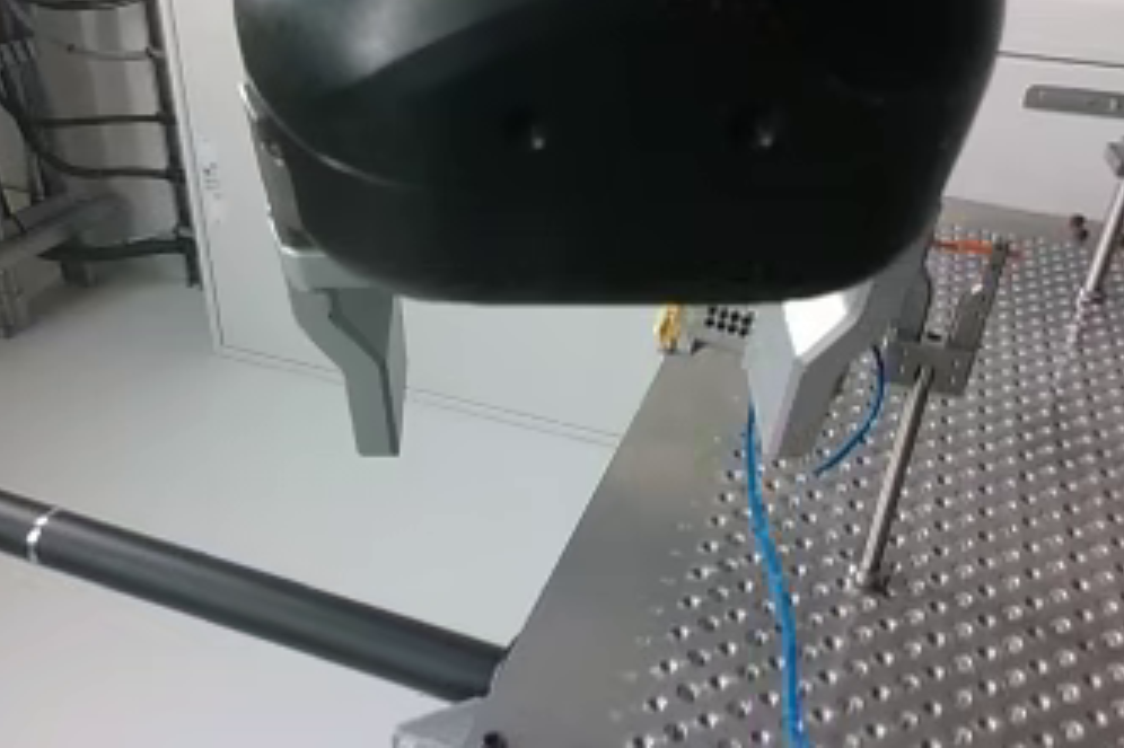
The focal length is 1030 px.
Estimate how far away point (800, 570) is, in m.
0.471
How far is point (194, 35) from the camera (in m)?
1.622
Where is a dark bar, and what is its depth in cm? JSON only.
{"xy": [384, 644], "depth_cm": 46.9}
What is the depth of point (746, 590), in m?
0.461
